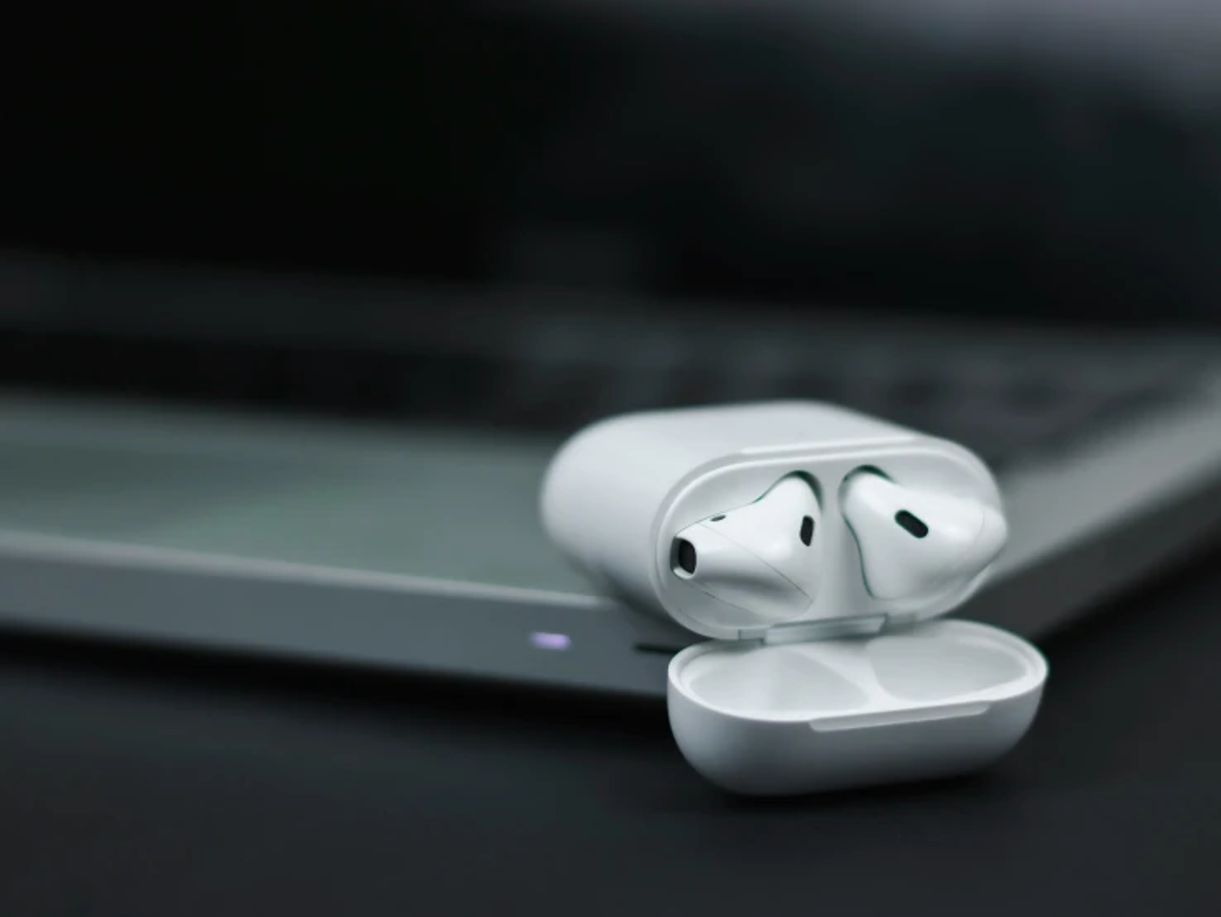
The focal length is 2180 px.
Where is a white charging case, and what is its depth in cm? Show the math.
Location: (834, 646)
Edges: (586, 427), (988, 760)
Apparent size = √((988 − 586)² + (760 − 427)²) = 522 px
Real size ≈ 6.4 cm
Distance from the camera = focal length × real size / apparent size = 2180 × 6.4 / 522 = 26.7 cm
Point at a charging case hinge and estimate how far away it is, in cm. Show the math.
Location: (824, 629)
Edges: (763, 636), (885, 621)
Apparent size = √((885 − 763)² + (636 − 621)²) = 123 px
Real size ≈ 1.5 cm
Distance from the camera = focal length × real size / apparent size = 2180 × 1.5 / 123 = 26.6 cm
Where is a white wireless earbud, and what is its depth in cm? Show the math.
Location: (919, 537)
Edges: (844, 517), (998, 553)
Apparent size = √((998 − 844)² + (553 − 517)²) = 158 px
Real size ≈ 1.9 cm
Distance from the camera = focal length × real size / apparent size = 2180 × 1.9 / 158 = 26.2 cm
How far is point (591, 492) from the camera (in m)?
0.280
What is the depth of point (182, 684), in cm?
30.7
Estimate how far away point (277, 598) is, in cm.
30.2
